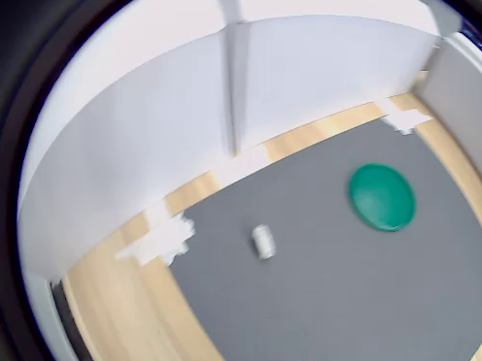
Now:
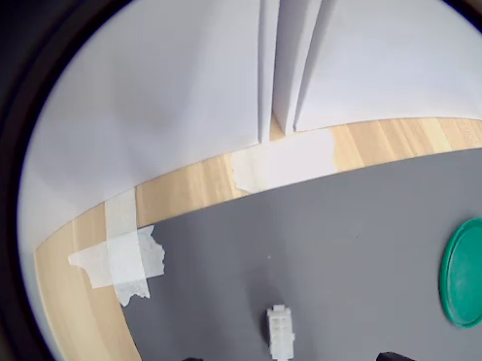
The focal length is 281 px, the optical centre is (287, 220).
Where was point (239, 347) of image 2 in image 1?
[243, 262]
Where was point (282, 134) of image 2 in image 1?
[235, 154]
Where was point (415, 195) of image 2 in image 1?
[317, 163]
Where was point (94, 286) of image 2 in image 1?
[143, 263]
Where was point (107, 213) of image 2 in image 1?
[147, 216]
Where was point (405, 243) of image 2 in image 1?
[318, 187]
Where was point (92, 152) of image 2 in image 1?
[150, 169]
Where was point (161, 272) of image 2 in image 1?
[194, 233]
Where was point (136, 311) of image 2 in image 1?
[180, 264]
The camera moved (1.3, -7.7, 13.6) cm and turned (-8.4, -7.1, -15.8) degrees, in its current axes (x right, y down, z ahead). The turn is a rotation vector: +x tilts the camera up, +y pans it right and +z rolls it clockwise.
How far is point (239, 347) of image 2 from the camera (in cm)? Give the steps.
In image 1: (243, 262)
Lens distortion: too large to triangulate
Depth by eye ~ 13.4 cm
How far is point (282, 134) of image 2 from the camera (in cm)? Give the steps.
In image 1: (235, 154)
Lens distortion: too large to triangulate
Depth by eye ~ 16.2 cm
